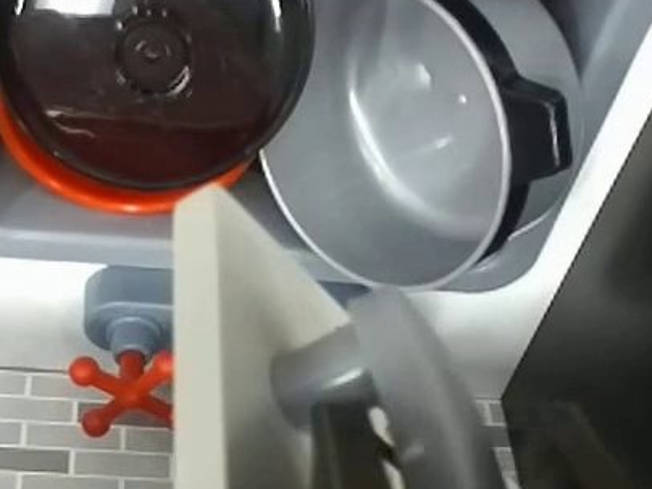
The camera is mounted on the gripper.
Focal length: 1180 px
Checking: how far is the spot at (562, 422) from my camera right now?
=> Close to 15.9 cm.
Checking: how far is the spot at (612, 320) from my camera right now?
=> Close to 48.9 cm.
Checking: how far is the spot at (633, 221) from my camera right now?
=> Close to 47.9 cm.
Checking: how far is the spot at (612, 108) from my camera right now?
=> Close to 46.9 cm.
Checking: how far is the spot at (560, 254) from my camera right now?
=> Close to 52.6 cm.
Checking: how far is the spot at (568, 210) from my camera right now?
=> Close to 51.2 cm.
